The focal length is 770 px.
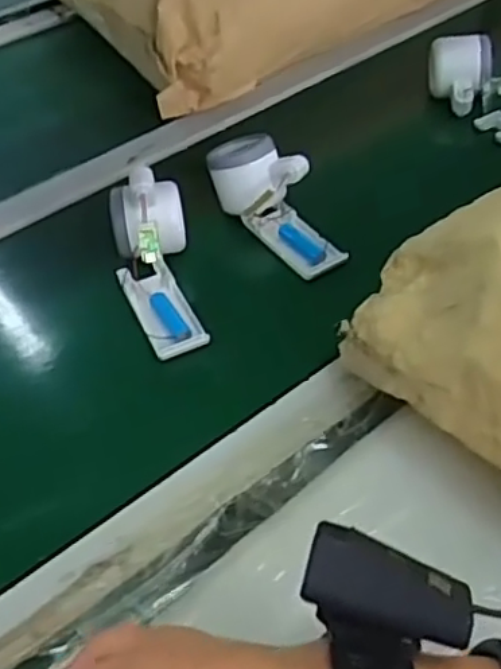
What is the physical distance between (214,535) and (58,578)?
9.2cm

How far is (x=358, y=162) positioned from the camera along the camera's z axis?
99.5 cm

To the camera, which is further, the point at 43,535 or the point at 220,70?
the point at 220,70

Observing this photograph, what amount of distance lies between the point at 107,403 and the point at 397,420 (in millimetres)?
229

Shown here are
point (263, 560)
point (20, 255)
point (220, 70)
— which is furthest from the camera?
point (220, 70)

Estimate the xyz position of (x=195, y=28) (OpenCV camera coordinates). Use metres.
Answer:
(-0.051, -0.286, 0.713)

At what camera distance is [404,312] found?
46.1cm

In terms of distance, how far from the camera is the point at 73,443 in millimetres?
572

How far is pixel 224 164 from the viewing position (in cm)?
63.8

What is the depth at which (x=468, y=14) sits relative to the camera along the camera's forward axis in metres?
0.94

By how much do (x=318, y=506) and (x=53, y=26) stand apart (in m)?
0.75

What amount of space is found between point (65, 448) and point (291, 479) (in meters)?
0.18

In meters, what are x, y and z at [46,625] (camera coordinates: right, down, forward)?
(-0.113, 0.161, 0.429)

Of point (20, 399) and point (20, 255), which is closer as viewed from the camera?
point (20, 399)

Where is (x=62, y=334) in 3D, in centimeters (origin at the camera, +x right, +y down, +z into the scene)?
(-15.2, 0.0, 62.5)

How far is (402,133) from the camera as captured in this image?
0.95 meters

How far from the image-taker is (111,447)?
0.56 m

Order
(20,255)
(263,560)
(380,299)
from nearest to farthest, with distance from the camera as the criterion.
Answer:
(263,560) → (380,299) → (20,255)

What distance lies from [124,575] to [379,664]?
0.18m

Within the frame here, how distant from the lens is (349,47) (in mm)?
845

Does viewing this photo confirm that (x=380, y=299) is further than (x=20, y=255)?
No

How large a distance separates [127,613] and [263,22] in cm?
57.1

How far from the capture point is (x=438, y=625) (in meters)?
0.31
